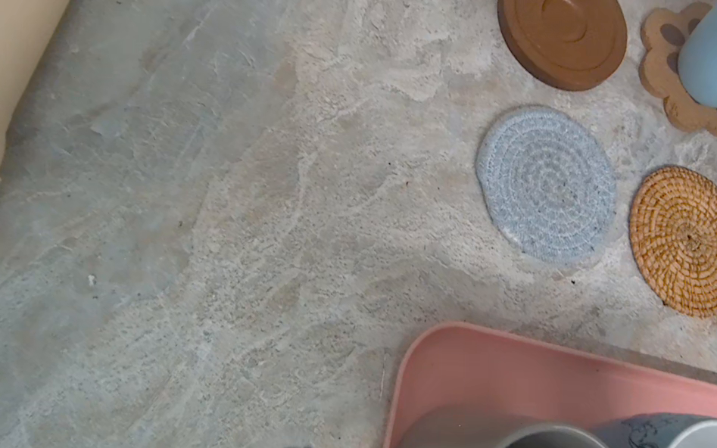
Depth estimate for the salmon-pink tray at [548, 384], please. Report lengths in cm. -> 31.0 centimetres
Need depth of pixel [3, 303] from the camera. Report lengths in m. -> 0.290 metres
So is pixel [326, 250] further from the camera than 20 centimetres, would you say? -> Yep
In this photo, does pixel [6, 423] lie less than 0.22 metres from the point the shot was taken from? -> Nope
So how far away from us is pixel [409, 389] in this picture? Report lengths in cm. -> 29.9 centimetres
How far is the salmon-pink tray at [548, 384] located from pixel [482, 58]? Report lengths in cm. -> 21.5 centimetres
